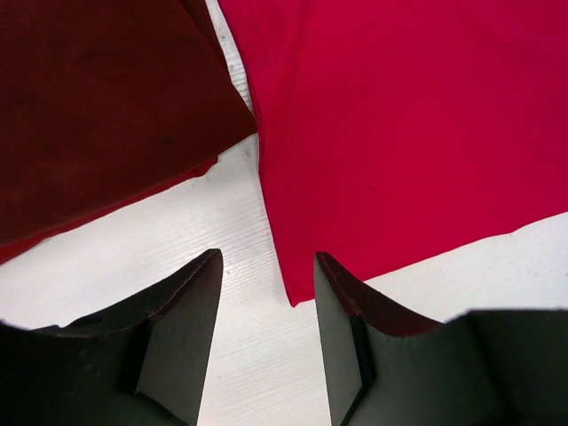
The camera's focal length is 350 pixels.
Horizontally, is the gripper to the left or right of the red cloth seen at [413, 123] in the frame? left
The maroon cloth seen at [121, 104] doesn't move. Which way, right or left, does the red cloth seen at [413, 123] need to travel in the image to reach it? left
